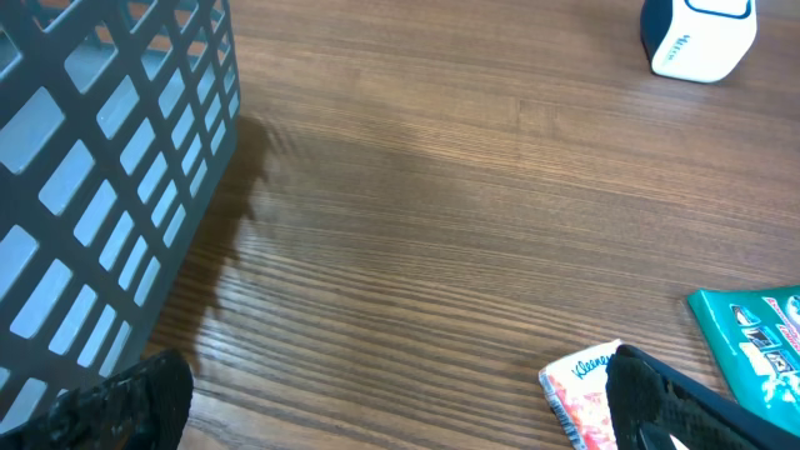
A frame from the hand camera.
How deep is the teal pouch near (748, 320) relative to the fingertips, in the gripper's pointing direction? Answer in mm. 152
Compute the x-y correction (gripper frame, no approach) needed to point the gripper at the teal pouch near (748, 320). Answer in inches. right 10; down 4
